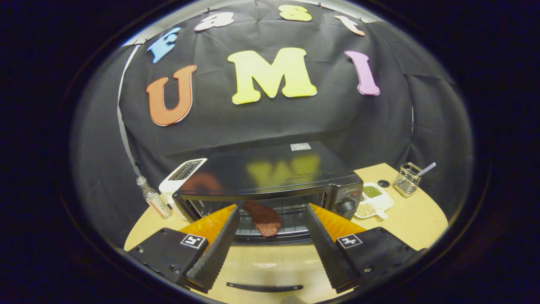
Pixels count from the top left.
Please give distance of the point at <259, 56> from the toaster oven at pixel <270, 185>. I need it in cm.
about 60.6 cm
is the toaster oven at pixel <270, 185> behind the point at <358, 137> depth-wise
no
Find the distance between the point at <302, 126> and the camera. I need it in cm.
about 54.1 cm
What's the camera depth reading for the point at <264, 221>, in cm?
about 26.5 cm
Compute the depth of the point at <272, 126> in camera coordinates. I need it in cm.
about 53.8 cm
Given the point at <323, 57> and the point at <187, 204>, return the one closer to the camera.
the point at <187, 204>
